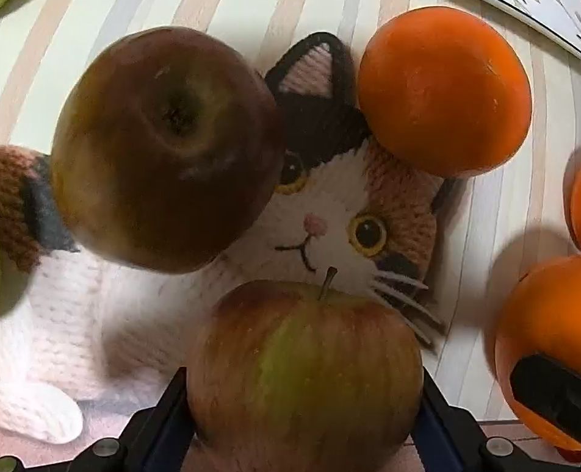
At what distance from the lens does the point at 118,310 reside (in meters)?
0.106

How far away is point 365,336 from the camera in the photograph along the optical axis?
0.085 metres

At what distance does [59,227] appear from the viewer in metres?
0.105

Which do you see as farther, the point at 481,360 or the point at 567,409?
the point at 481,360

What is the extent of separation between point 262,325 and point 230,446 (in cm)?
3.1

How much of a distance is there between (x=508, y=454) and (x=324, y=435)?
4.1 centimetres

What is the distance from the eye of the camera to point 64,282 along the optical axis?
10.4cm

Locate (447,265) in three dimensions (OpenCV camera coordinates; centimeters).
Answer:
(5.9, 1.0, 13.1)

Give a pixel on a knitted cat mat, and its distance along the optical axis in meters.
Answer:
[345,219], 0.124 meters

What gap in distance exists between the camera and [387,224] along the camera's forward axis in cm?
12.7

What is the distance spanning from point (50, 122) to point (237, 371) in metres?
0.103

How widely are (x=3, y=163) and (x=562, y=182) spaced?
0.785 feet

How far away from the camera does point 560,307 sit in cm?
10.7

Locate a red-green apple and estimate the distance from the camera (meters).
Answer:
(303, 389), 0.076 meters

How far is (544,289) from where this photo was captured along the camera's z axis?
0.378 feet

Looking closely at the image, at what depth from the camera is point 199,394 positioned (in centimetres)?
8.5

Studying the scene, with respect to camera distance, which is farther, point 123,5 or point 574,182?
point 574,182

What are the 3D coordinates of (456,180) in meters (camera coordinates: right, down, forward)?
(0.064, -0.023, 0.135)

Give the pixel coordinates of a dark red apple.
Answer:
(165, 147)
